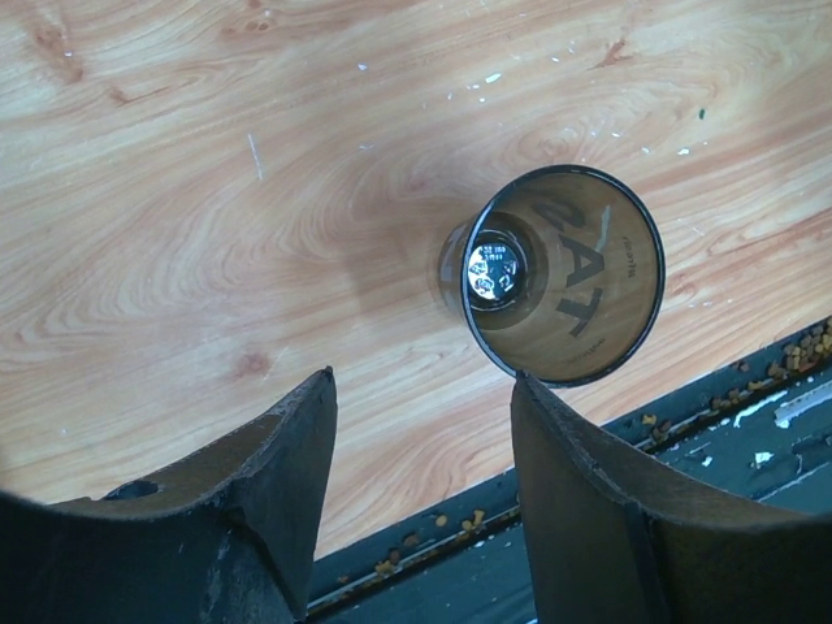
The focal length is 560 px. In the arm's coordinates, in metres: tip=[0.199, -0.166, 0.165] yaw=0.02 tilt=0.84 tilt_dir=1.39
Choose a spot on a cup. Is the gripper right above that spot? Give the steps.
Cup: at (550, 263)
Going straight down, the gripper lands at: (360, 328)
Gap right in the picture ~ 0.097 m
Gap up in the picture ~ 0.036 m
Picture right, in the arm's axes = (cos(yaw), sin(yaw)) = (cos(0.02), sin(0.02)) = (1.000, 0.020)
Picture up, in the arm's axes = (-sin(yaw), cos(yaw)) = (-0.020, 1.000)
Move = gap right * picture right + gap up * picture up = 0.097 * (1.000, 0.020) + 0.036 * (-0.020, 1.000) = (0.096, 0.038) m
Goal = tip + move = (0.199, -0.166) + (0.096, 0.038) = (0.295, -0.128) m
Length of the move = sqrt(0.096**2 + 0.038**2) = 0.103 m
Lined up (within 0.02 m)? 0.103 >= 0.02, so no
